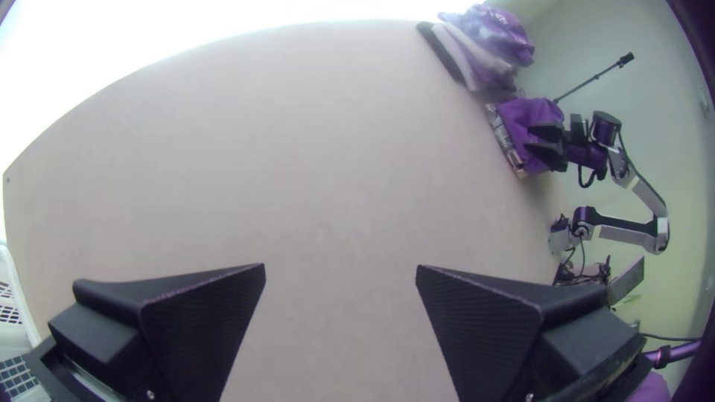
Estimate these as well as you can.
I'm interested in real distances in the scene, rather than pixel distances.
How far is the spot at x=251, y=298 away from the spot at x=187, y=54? 35.8 centimeters.
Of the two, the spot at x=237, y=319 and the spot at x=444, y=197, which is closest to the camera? The spot at x=237, y=319.
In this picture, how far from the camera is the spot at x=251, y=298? 9.4 centimeters.
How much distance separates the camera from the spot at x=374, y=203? 31.5 centimeters.
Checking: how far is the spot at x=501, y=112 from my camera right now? 45.1 centimeters.
